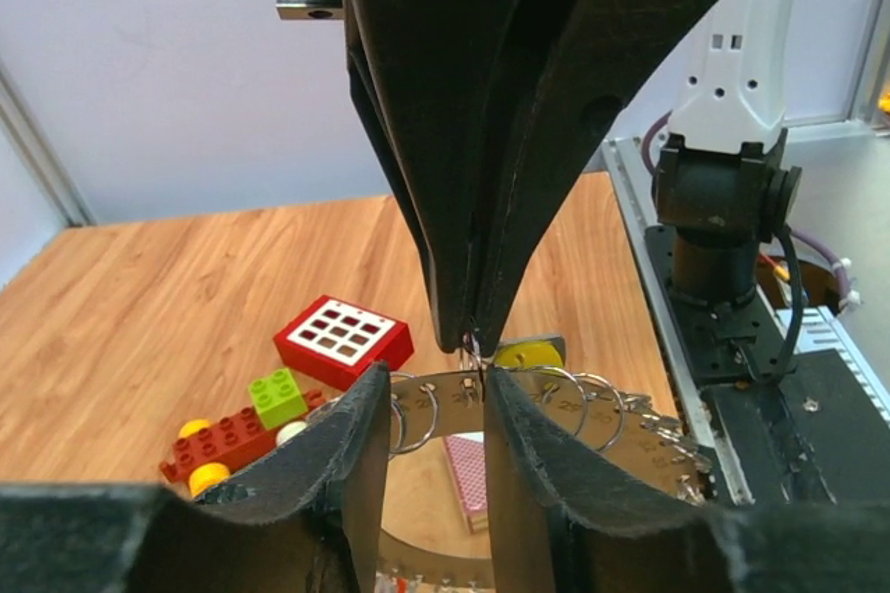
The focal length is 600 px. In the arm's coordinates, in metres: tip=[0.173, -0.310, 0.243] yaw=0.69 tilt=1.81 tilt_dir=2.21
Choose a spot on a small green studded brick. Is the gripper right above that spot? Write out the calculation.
Small green studded brick: pixel (279, 401)
Spot straight below the gripper: (438, 376)
Offset right in the picture ≈ -0.150 m
Offset up in the picture ≈ 0.184 m, ignoring height (the point only appears below the landing spot because of the viewpoint)
Picture right, in the arm's axes = (cos(yaw), sin(yaw)) = (cos(0.69), sin(0.69)) = (0.771, 0.637)
Picture up, in the arm's axes = (-sin(yaw), cos(yaw)) = (-0.637, 0.771)
Move = offset right × picture right + offset up × picture up = -0.150 × (0.771, 0.637) + 0.184 × (-0.637, 0.771) = (-0.233, 0.046) m
Goal = tip + move = (0.173, -0.310) + (-0.233, 0.046) = (-0.060, -0.264) m
Length of the move = √((-0.233)² + 0.046²) = 0.237 m
Lined up (within 0.02 m)? 0.237 ≥ 0.02, so no
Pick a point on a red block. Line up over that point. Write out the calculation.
Red block: pixel (336, 338)
Spot straight below the gripper: (438, 376)
Offset right in the picture ≈ -0.124 m
Offset up in the picture ≈ 0.257 m
Picture right, in the arm's axes = (cos(yaw), sin(yaw)) = (cos(0.69), sin(0.69)) = (0.771, 0.637)
Picture up, in the arm's axes = (-sin(yaw), cos(yaw)) = (-0.637, 0.771)
Move = offset right × picture right + offset up × picture up = -0.124 × (0.771, 0.637) + 0.257 × (-0.637, 0.771) = (-0.259, 0.119) m
Goal = tip + move = (0.173, -0.310) + (-0.259, 0.119) = (-0.086, -0.191) m
Length of the move = √((-0.259)² + 0.119²) = 0.285 m
Lined up already (within 0.02 m)? 0.285 ≥ 0.02, so no
